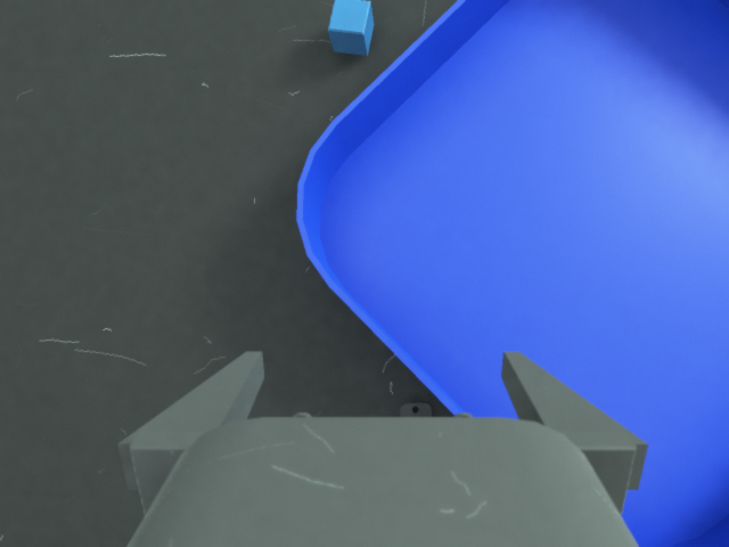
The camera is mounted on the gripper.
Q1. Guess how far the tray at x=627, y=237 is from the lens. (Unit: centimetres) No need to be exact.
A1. roughly 28 cm

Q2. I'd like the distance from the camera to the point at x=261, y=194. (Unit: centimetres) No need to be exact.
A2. roughly 31 cm

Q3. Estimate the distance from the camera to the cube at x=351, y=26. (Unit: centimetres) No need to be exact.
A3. roughly 30 cm

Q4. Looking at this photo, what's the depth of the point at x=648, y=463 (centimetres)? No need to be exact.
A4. roughly 26 cm

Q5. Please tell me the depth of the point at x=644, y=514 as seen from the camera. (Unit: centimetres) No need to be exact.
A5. roughly 25 cm

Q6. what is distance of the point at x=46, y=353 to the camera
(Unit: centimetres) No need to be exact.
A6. roughly 31 cm

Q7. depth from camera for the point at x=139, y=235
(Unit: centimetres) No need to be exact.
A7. roughly 32 cm

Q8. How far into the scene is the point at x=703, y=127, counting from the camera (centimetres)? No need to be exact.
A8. roughly 28 cm

